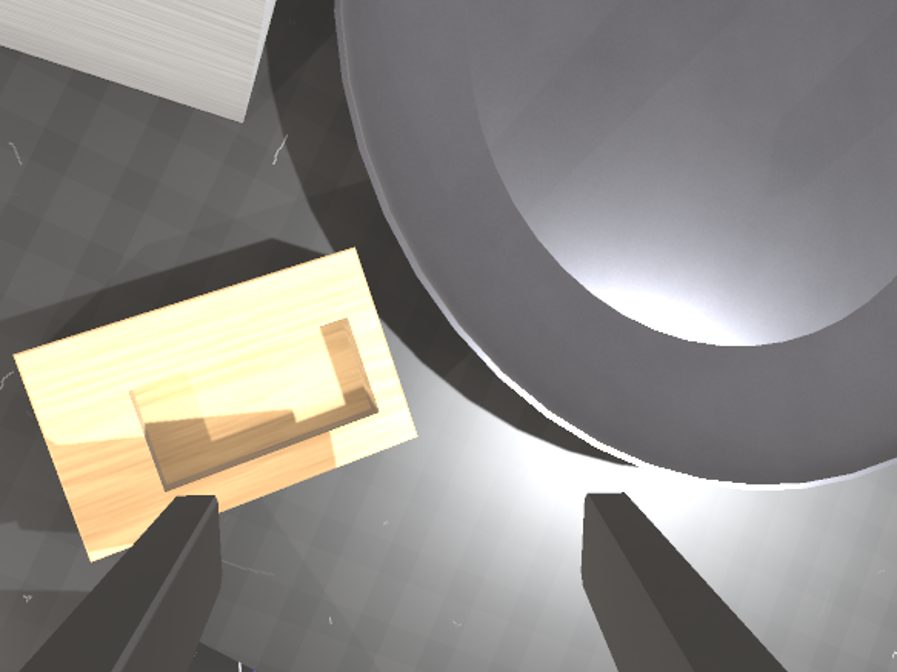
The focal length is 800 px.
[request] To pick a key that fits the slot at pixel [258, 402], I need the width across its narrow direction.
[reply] About 23mm.
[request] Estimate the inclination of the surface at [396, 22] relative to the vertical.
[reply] About 68°.
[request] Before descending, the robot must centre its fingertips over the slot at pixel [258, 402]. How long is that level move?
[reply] About 29mm.
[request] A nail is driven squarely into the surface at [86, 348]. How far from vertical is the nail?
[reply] About 0°.
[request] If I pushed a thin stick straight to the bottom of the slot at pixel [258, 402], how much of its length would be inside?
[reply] About 10mm.
